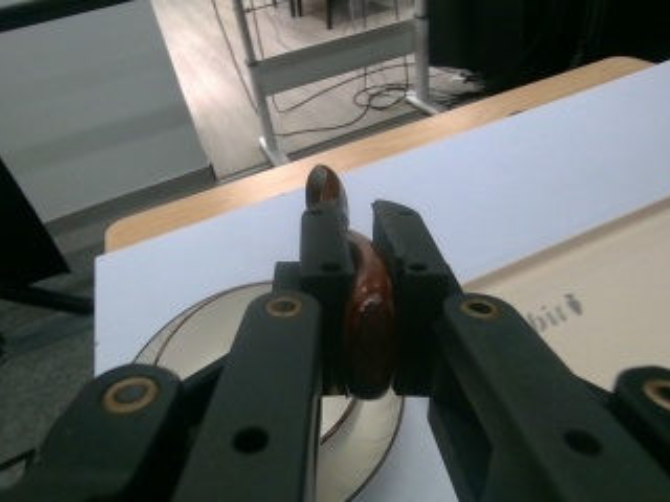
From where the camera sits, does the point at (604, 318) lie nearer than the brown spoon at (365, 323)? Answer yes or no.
no

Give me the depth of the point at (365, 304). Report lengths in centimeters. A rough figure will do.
approx. 8 centimeters

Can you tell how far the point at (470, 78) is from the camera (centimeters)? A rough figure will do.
approx. 231 centimeters

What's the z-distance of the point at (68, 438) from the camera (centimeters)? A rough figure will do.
approx. 5 centimeters

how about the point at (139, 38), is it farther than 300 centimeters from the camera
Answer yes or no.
no

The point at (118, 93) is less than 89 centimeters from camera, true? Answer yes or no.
no

